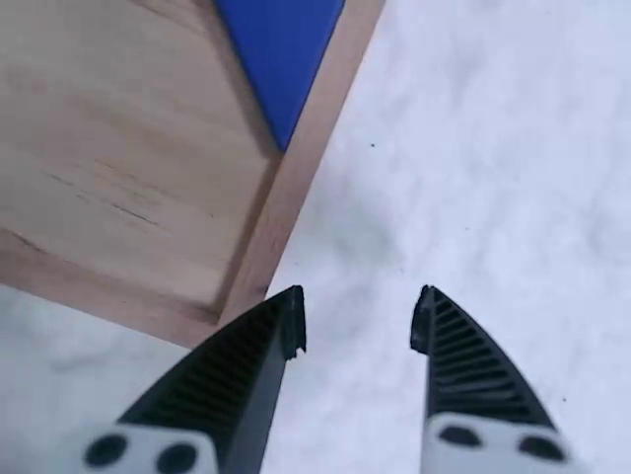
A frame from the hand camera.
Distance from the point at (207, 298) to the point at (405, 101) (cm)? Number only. 8.0
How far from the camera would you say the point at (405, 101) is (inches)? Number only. 4.9
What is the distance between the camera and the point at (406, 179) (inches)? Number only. 5.1
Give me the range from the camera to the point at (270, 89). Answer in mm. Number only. 114
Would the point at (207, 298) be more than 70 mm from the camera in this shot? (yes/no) yes
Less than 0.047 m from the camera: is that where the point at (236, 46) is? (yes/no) no
